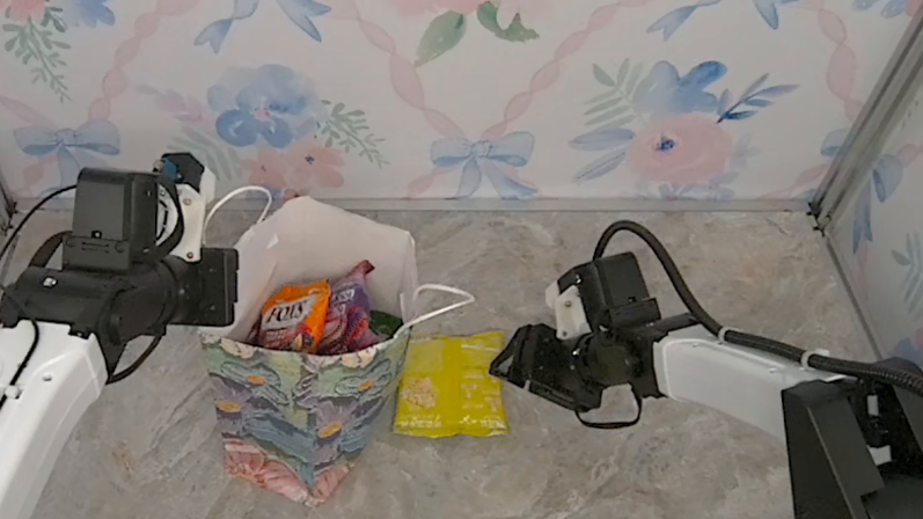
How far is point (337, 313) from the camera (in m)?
0.898
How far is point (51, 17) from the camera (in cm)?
104.5
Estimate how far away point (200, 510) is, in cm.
94.3
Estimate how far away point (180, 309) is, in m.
0.713
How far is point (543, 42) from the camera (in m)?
1.076
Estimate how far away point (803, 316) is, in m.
1.111
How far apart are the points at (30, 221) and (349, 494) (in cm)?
47.0
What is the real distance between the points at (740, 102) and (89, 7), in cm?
83.8
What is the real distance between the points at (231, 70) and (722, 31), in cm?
61.0
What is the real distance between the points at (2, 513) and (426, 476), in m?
0.580
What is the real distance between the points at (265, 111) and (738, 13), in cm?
59.8
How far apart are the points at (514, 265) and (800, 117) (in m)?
0.425
